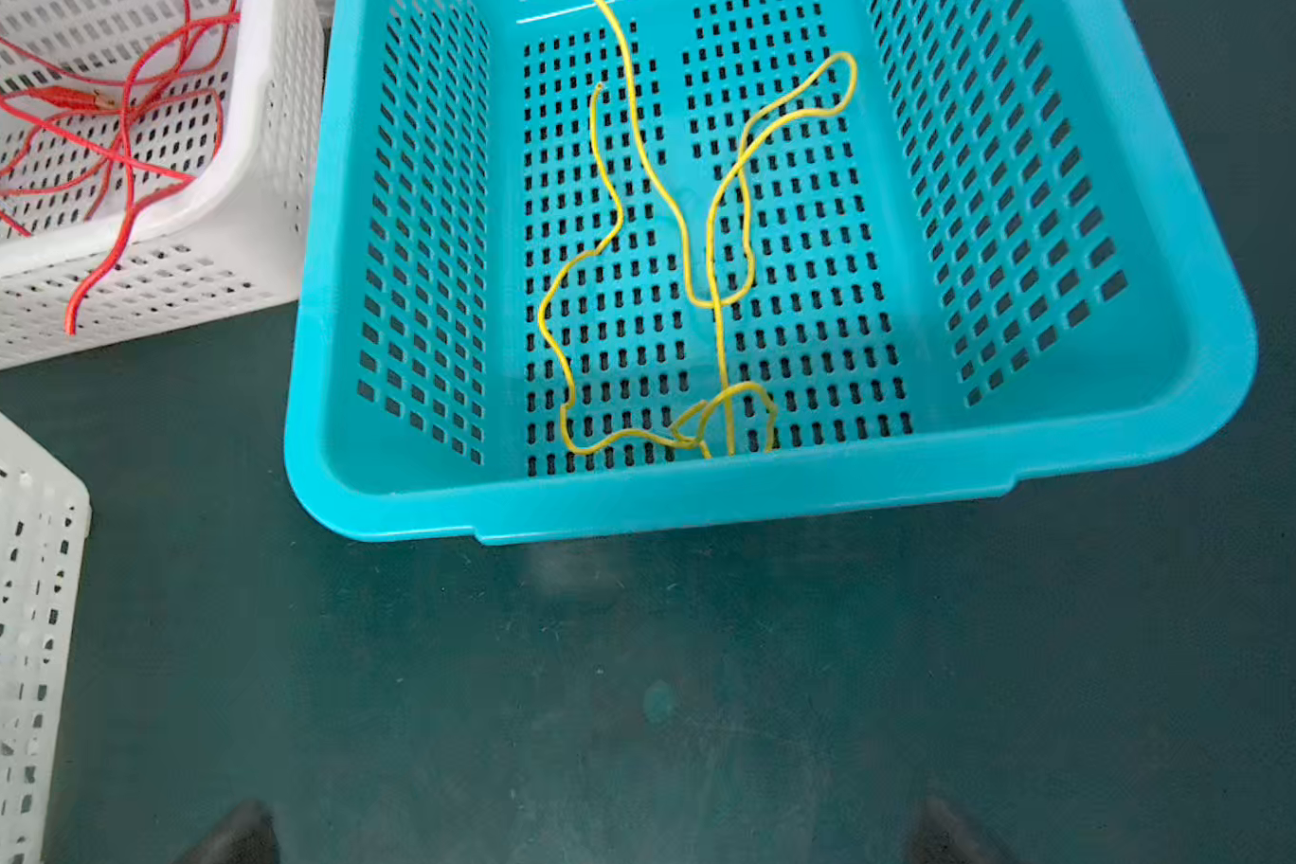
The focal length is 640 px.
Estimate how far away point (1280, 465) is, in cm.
23.9
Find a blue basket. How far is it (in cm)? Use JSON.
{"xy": [1188, 383], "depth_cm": 15.5}
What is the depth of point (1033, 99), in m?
0.21
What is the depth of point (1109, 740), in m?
0.22
